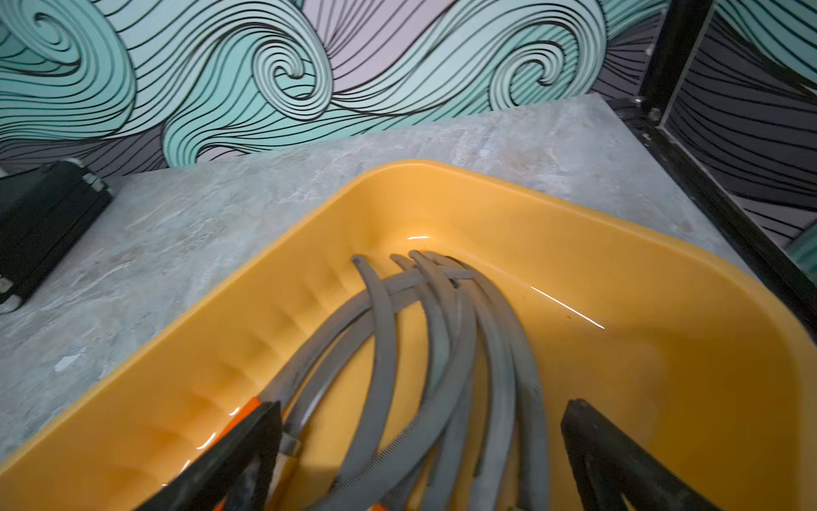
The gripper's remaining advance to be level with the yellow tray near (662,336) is 0.06m.
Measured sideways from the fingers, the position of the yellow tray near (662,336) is 0.13m to the right.
